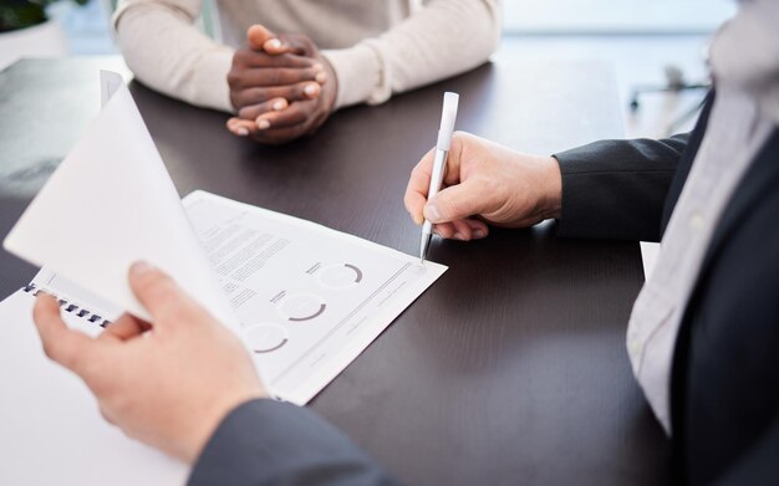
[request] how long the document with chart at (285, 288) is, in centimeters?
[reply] 27.5
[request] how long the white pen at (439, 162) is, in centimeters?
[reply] 13.5
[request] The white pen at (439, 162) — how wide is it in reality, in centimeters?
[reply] 1.0
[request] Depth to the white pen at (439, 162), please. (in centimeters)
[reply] 79.2
